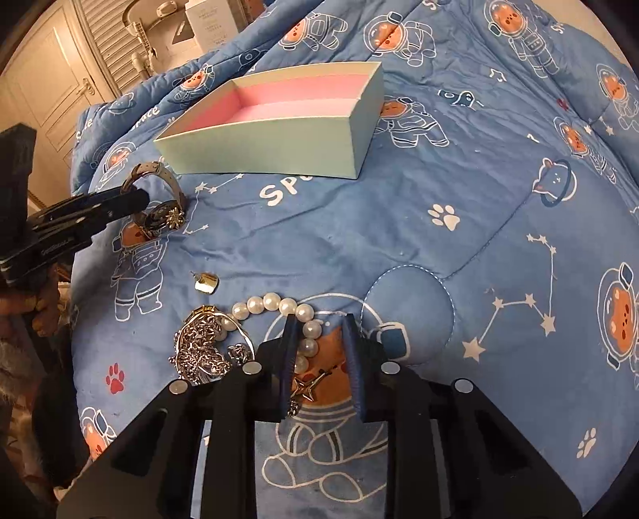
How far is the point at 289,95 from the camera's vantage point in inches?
10.17

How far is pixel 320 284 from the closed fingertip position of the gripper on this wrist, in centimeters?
2.2

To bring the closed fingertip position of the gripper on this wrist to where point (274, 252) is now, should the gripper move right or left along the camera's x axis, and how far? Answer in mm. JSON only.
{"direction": "left", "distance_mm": 27}

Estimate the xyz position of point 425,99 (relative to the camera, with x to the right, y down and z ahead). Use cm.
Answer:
(12.4, -18.3, 22.1)

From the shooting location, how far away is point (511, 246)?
0.120 m

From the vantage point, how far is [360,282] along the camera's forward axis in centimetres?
12.8

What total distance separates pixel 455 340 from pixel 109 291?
248 mm

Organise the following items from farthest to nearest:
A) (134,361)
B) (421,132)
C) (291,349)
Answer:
(421,132) > (134,361) > (291,349)

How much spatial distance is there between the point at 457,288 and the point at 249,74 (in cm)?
44.6

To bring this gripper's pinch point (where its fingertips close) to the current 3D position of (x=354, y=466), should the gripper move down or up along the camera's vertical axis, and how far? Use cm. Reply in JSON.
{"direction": "down", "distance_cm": 5.7}

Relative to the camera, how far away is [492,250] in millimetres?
123

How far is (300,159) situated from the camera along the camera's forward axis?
0.531 feet

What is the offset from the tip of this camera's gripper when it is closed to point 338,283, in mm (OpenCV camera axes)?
(9, -23, 0)

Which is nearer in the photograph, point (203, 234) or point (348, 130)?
point (348, 130)

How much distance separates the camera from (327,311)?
12.3 centimetres

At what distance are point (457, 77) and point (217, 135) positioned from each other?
30.7 centimetres

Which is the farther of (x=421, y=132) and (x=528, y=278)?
(x=421, y=132)

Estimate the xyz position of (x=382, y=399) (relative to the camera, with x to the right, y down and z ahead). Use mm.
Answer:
(20, 44, 66)

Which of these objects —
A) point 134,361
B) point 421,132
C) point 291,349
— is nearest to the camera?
point 291,349

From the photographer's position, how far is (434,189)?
0.494 feet

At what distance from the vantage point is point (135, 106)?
0.959 ft

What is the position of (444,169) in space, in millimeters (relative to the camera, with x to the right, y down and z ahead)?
(95, -67, 159)

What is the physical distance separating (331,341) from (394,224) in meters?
0.077

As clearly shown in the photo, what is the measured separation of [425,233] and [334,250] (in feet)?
0.183

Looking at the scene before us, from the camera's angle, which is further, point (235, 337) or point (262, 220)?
point (262, 220)

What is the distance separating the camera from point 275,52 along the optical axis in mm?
292

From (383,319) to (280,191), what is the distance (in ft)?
0.367
